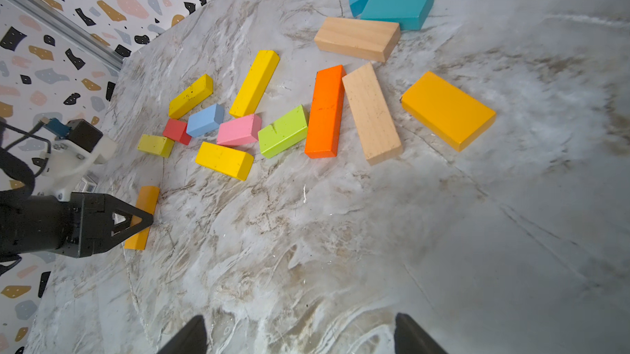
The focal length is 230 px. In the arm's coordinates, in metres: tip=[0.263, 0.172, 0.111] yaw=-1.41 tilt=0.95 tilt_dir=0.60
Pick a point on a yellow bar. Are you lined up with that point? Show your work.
Yellow bar: at (266, 62)
Spot straight below the gripper: (369, 311)
Gap right in the image ≈ -0.099 m
Gap up in the image ≈ 0.266 m
Image right, in the arm's axes = (cos(yaw), sin(yaw)) = (cos(-1.41), sin(-1.41)) = (0.160, -0.987)
Image up, in the arm's axes = (-sin(yaw), cos(yaw)) = (0.987, 0.160)
Move = gap right · image right + gap up · image up = -0.099 · (0.160, -0.987) + 0.266 · (0.987, 0.160) = (0.247, 0.140) m
Target = tip + move = (0.263, 0.172) + (0.247, 0.140) = (0.510, 0.312) m
Distance to move = √(0.247² + 0.140²) = 0.284 m
Lined up (within 0.02 m)? 0.284 ≥ 0.02, so no
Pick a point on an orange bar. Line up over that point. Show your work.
Orange bar: at (321, 147)
Spot straight below the gripper: (369, 311)
Gap right in the image ≈ -0.026 m
Gap up in the image ≈ 0.131 m
Image right, in the arm's axes = (cos(yaw), sin(yaw)) = (cos(-1.41), sin(-1.41)) = (0.160, -0.987)
Image up, in the arm's axes = (-sin(yaw), cos(yaw)) = (0.987, 0.160)
Move = gap right · image right + gap up · image up = -0.026 · (0.160, -0.987) + 0.131 · (0.987, 0.160) = (0.125, 0.047) m
Target = tip + move = (0.263, 0.172) + (0.125, 0.047) = (0.388, 0.219) m
Distance to move = √(0.125² + 0.047²) = 0.134 m
Lined up before moving (within 0.02 m)? 0.134 ≥ 0.02, so no
